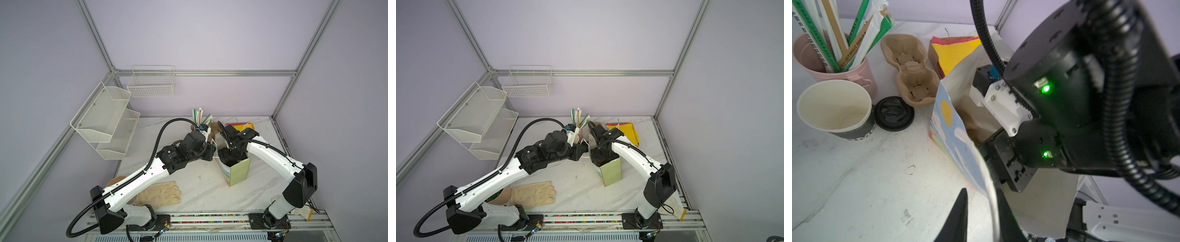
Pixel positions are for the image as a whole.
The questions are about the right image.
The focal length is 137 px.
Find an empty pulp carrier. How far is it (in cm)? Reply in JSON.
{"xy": [912, 73], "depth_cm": 36.2}
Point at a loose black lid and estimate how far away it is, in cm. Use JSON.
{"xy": [893, 113], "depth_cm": 34.0}
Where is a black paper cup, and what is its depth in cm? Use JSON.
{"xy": [836, 108], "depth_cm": 25.8}
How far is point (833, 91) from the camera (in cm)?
23.7
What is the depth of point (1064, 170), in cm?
13.6
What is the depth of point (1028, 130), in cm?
15.6
